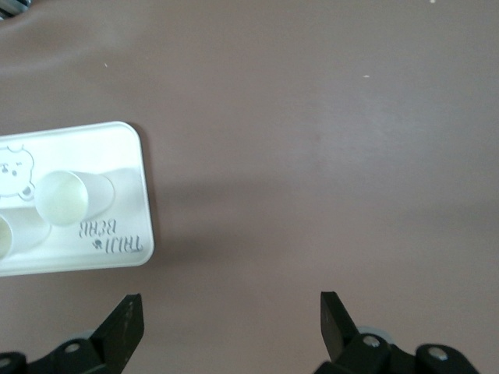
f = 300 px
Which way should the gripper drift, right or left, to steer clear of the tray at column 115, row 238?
right
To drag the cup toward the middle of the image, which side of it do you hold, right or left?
right
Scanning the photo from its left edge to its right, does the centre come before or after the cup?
after
